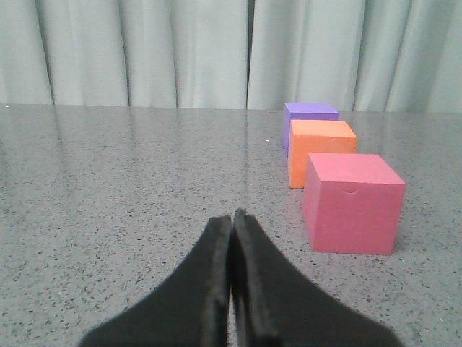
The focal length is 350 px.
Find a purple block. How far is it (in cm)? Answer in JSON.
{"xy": [321, 111], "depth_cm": 45.8}
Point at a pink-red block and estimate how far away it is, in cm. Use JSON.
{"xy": [354, 194], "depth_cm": 25.8}
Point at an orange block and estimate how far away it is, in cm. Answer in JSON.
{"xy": [321, 136], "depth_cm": 36.0}
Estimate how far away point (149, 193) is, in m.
0.373
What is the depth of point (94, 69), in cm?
70.1
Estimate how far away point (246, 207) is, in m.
0.343
